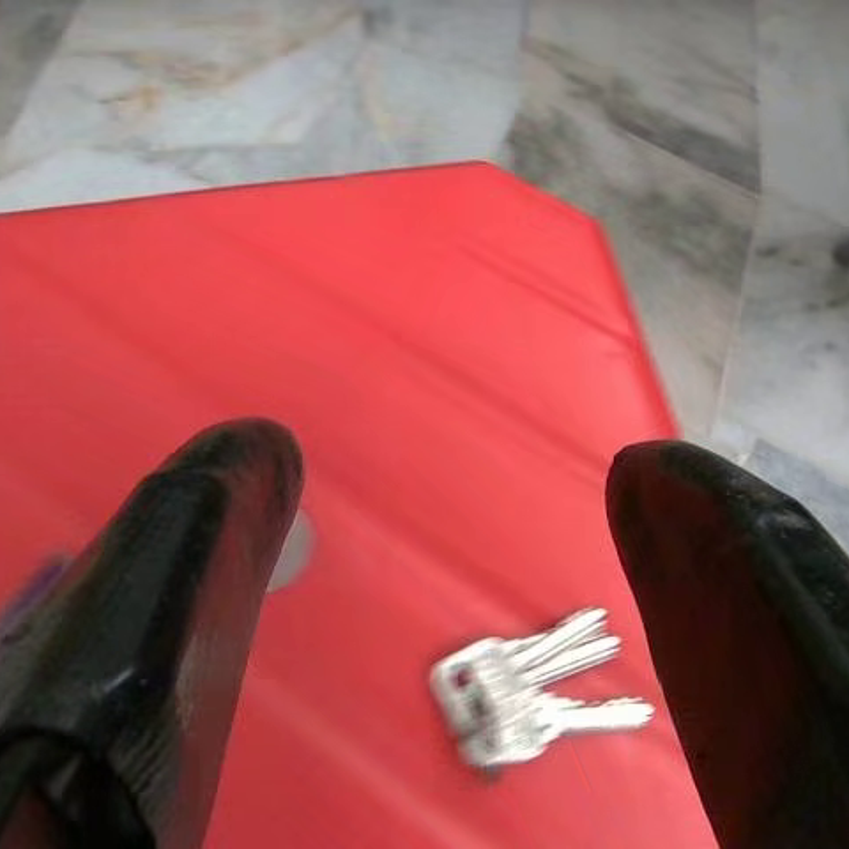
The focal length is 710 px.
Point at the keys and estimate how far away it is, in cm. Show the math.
Position in the image: (527, 688)
Edge pixels: (523, 638), (553, 739)
Size in pixels = sqrt((553 - 523)^2 + (739 - 638)^2) = 105 px
Actual size ≈ 2.6 cm
Depth = focal length * actual size / size in pixels = 710 * 2.6 / 105 = 17.6 cm
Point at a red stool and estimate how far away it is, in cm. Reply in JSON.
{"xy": [367, 354], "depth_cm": 23.7}
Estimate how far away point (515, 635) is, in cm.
19.7
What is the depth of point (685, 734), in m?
0.077
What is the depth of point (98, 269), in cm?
24.9
